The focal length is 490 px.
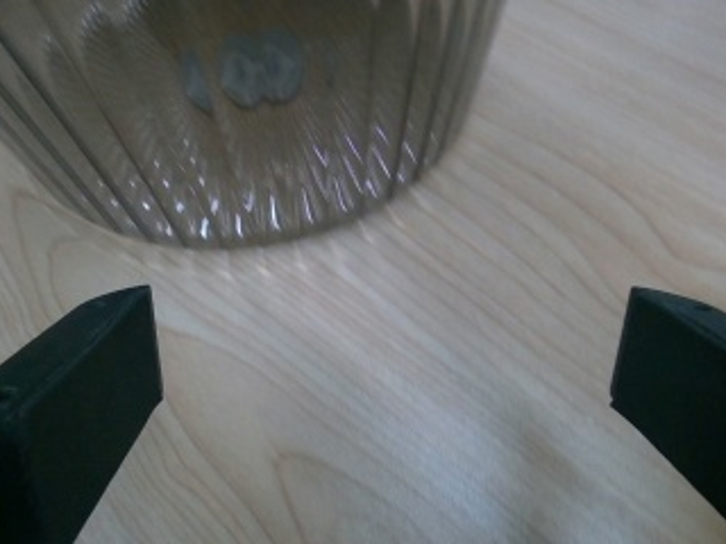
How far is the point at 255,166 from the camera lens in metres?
0.124

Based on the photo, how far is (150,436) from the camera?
123mm

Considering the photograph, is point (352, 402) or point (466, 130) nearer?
point (352, 402)

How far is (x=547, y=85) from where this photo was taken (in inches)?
7.41

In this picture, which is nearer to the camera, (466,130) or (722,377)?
(722,377)

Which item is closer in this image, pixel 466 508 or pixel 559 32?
pixel 466 508

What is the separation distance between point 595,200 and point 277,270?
0.339 feet

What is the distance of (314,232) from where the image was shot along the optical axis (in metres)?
0.151

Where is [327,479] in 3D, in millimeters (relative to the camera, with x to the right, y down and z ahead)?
(-9, 50, 118)

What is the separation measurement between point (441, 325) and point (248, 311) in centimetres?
5.5

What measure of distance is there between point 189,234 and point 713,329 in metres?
0.125

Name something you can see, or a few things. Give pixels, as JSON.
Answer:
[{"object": "mesh bin", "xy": [250, 125]}]

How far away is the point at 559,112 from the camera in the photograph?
181 millimetres

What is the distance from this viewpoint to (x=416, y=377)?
0.131 meters

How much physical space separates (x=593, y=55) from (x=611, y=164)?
58 mm

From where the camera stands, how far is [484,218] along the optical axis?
15.7 cm

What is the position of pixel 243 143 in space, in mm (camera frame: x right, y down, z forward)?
(-29, -31, 118)

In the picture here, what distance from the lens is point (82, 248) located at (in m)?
0.152
